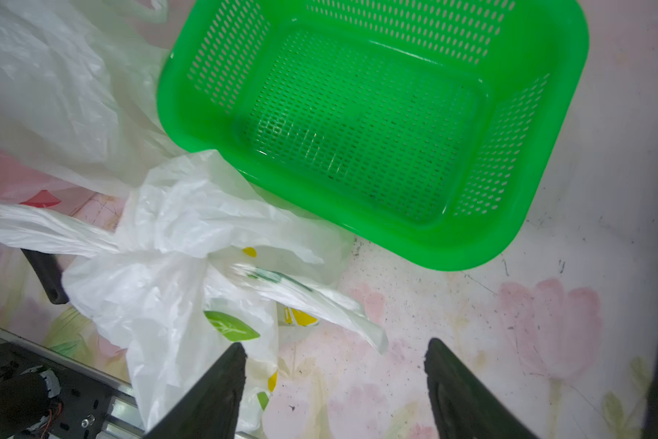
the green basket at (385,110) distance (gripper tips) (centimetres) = 29.2
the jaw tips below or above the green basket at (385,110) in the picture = below
